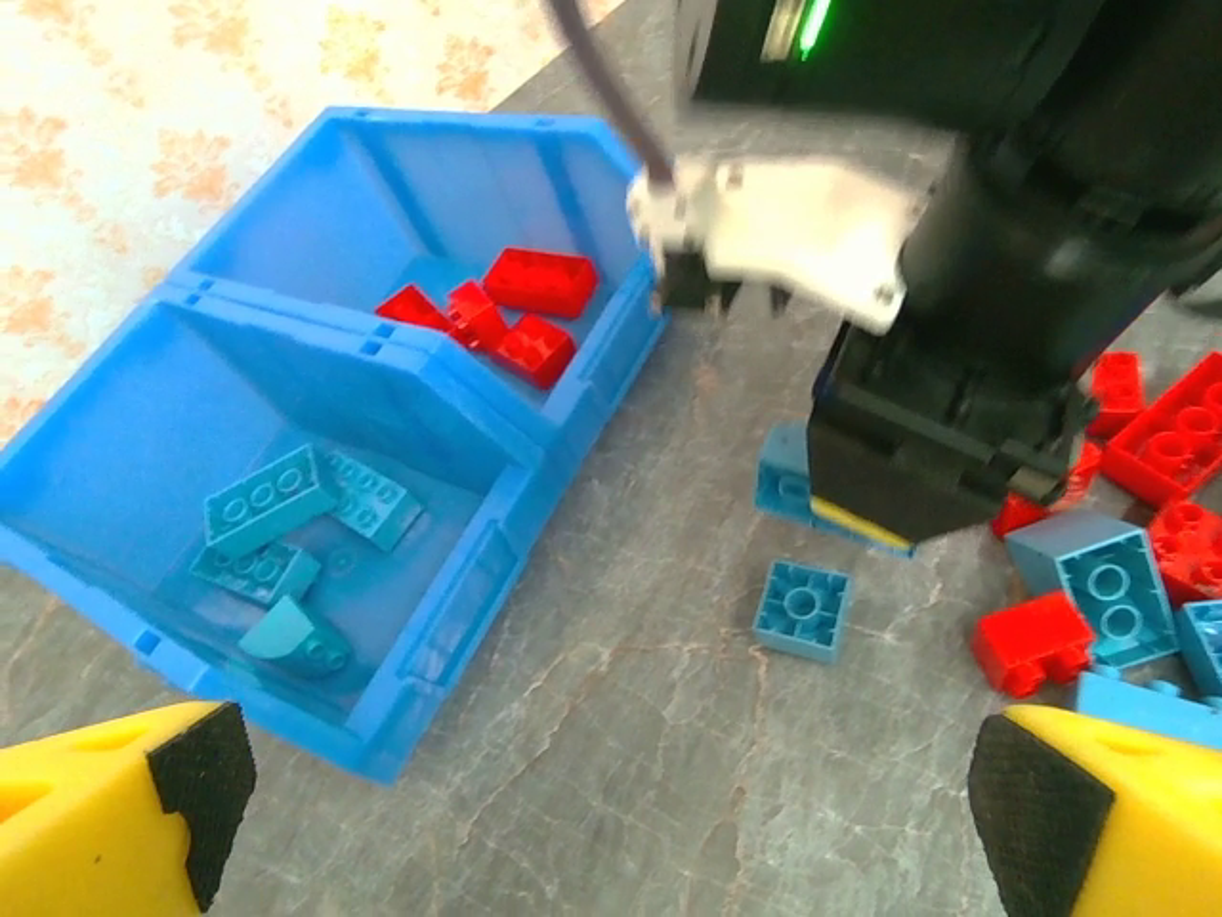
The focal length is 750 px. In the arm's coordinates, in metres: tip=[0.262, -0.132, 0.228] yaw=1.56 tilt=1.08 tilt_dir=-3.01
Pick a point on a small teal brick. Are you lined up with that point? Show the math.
Small teal brick: pixel (291, 491)
Going straight down, the gripper lands at: (778, 896)
Error right in the picture ≈ -0.215 m
Error up in the picture ≈ 0.180 m
Picture right, in the arm's axes = (cos(yaw), sin(yaw)) = (cos(1.56), sin(1.56)) = (0.011, 1.000)
Picture up, in the arm's axes = (-sin(yaw), cos(yaw)) = (-1.000, 0.011)
Move = error right × picture right + error up × picture up = -0.215 × (0.011, 1.000) + 0.180 × (-1.000, 0.011) = (-0.182, -0.213) m
Target = tip + move = (0.262, -0.132) + (-0.182, -0.213) = (0.080, -0.345) m
Distance to move = √((-0.182)² + (-0.213)²) = 0.280 m
Lined up (within 0.02 m)? 0.280 ≥ 0.02, so no
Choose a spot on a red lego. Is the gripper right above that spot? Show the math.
Red lego: pixel (554, 285)
Going straight down, the gripper lands at: (778, 896)
Error right in the picture ≈ -0.086 m
Error up in the picture ≈ 0.312 m
Picture right, in the arm's axes = (cos(yaw), sin(yaw)) = (cos(1.56), sin(1.56)) = (0.011, 1.000)
Picture up, in the arm's axes = (-sin(yaw), cos(yaw)) = (-1.000, 0.011)
Move = error right × picture right + error up × picture up = -0.086 × (0.011, 1.000) + 0.312 × (-1.000, 0.011) = (-0.313, -0.083) m
Target = tip + move = (0.262, -0.132) + (-0.313, -0.083) = (-0.051, -0.215) m
Distance to move = √((-0.313)² + (-0.083)²) = 0.324 m
Lined up (within 0.02 m)? 0.324 ≥ 0.02, so no
